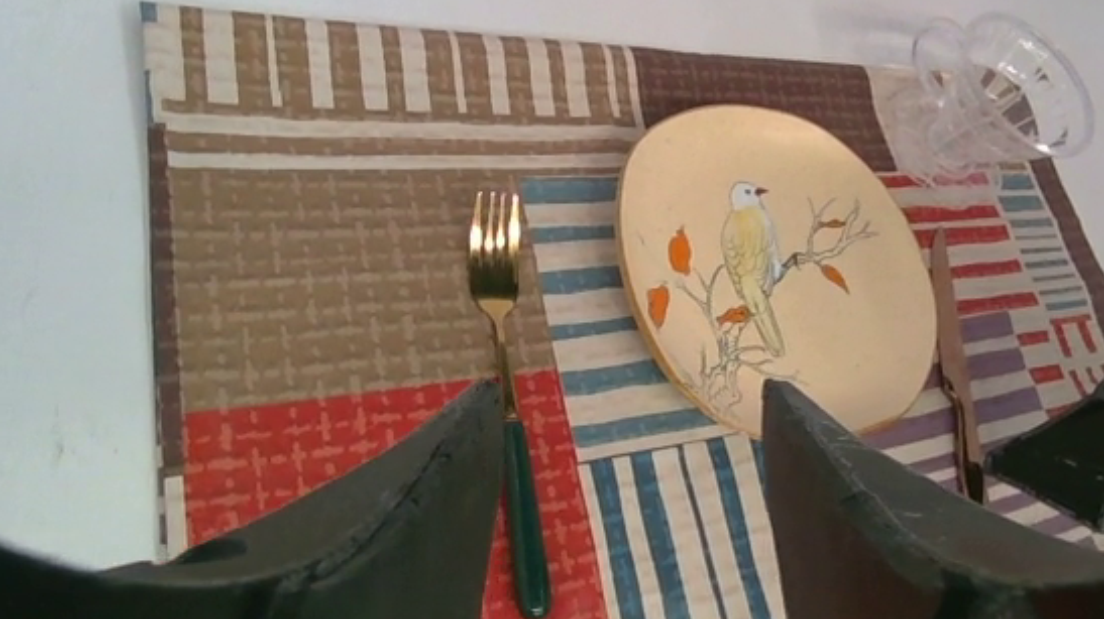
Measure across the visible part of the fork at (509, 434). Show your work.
Real size ≈ 19.7 cm
Opposite edges: (489, 191), (524, 615)
Size in pixels = √((524 − 489)² + (615 − 191)²) = 425 px
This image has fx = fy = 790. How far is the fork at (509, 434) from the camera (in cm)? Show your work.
Depth = focal length × real size / size in pixels = 790 × 19.7 / 425 = 36.6 cm
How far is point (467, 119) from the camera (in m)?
0.40
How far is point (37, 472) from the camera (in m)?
0.28
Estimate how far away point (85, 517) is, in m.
0.28
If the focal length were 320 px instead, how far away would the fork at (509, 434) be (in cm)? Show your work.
Depth = focal length × real size / size in pixels = 320 × 19.7 / 425 = 14.8 cm
